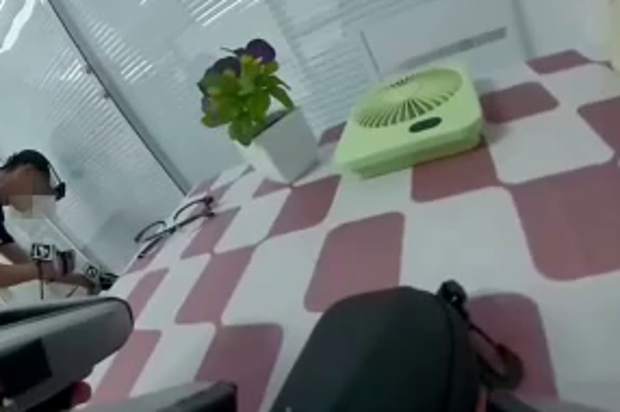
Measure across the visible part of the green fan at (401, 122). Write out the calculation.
True size ≈ 12.7 cm
Edge pixels: (341, 139), (477, 101)
Size in the image = √((477 - 341)² + (139 - 101)²) = 141 px
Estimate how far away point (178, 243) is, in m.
0.381
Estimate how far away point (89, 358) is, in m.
0.129
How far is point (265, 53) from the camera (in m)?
0.304
